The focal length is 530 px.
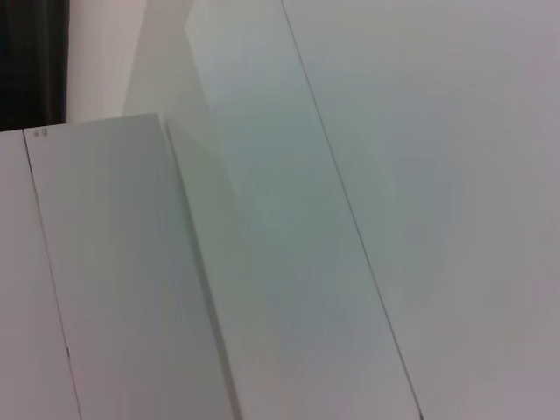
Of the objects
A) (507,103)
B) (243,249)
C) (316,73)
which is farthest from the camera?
(243,249)

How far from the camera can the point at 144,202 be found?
4.545 feet

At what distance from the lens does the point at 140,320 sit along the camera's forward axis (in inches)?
50.68

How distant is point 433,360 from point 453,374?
30 millimetres

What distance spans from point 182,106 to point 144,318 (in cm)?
52.8

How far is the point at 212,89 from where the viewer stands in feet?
3.65

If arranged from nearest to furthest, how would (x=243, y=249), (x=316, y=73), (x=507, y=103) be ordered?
1. (x=507, y=103)
2. (x=316, y=73)
3. (x=243, y=249)

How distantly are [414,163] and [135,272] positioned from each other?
0.92 metres

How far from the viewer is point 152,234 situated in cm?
136.1

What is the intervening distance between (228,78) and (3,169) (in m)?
0.67

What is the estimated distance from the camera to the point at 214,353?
1.29 m

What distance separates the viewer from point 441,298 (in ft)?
1.90

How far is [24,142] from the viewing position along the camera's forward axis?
135.2 centimetres

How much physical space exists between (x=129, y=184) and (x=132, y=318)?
0.35 metres

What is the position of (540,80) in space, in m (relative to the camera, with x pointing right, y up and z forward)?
(0.209, 0.109, 0.441)

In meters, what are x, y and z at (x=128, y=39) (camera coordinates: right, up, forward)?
(-0.499, 0.545, 1.691)

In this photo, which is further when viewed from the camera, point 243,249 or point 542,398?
point 243,249

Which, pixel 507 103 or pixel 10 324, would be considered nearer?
pixel 507 103

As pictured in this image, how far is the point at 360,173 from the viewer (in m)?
0.68

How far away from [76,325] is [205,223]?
1.248 feet

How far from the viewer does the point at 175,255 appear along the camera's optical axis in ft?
4.44

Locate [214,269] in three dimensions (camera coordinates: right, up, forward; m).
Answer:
(-0.168, -0.137, 1.251)
